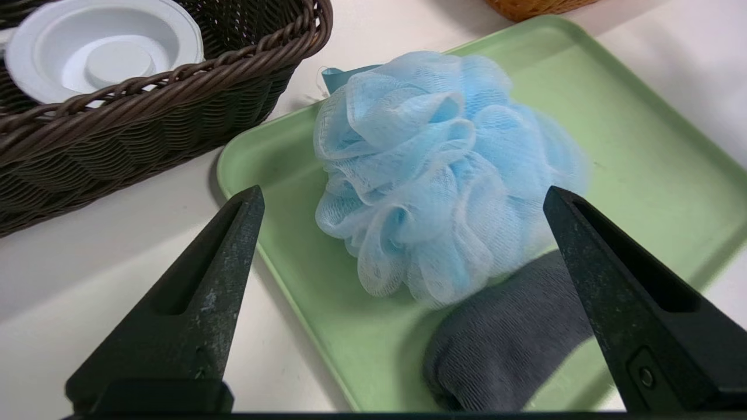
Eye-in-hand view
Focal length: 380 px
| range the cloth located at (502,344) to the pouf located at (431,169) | 0.100 m. |
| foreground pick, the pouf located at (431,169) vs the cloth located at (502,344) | The pouf. |
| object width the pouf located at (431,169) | 0.133 m. |
